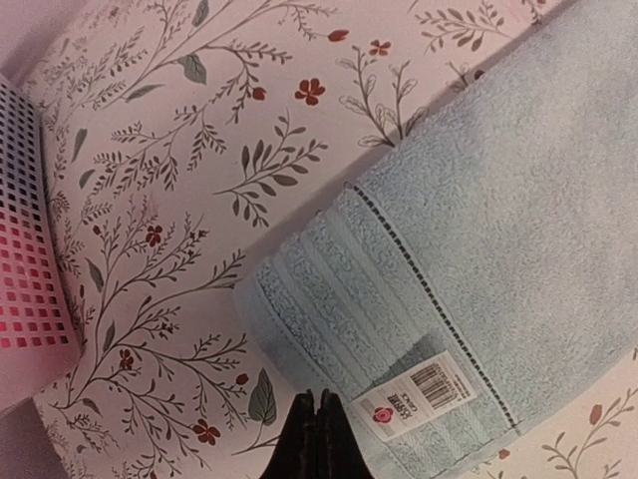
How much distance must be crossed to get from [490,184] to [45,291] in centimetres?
29.0

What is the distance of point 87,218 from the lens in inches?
8.74

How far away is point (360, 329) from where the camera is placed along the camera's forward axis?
135 mm

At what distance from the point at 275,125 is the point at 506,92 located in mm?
119

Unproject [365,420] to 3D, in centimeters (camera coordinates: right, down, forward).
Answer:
(2.2, 8.3, 13.6)

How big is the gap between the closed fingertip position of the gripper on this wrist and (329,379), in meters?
0.043

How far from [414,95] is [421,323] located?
0.359 ft

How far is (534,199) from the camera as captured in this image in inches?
5.12

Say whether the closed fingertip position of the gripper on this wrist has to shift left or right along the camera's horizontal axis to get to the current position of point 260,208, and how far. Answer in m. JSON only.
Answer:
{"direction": "left", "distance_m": 0.029}

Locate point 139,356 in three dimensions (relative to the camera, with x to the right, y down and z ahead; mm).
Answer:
(-118, 81, 195)

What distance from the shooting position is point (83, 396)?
8.44 inches

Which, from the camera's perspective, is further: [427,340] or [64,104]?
[64,104]

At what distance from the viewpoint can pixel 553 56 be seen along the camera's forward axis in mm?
121

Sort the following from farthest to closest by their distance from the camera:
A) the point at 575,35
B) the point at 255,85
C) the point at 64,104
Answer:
the point at 64,104 > the point at 255,85 > the point at 575,35

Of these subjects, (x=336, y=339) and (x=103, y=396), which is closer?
(x=336, y=339)

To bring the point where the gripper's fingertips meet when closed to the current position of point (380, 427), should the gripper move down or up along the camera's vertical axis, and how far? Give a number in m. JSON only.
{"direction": "down", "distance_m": 0.035}

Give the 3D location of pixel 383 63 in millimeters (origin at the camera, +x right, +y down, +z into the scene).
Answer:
(36, -91, 162)

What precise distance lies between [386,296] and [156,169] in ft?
0.537

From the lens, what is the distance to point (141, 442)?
192 millimetres

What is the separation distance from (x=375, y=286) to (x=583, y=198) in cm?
10.7

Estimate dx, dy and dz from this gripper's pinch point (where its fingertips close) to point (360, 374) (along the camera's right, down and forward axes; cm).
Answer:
(1.8, 0.7, 4.1)

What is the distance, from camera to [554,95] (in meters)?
0.123

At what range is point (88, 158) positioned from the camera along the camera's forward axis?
9.01 inches

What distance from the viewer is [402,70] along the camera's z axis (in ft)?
0.522

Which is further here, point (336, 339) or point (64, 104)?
point (64, 104)

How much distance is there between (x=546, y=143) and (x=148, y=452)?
30.7 cm

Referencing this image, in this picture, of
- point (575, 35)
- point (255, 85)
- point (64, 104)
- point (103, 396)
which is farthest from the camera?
point (64, 104)
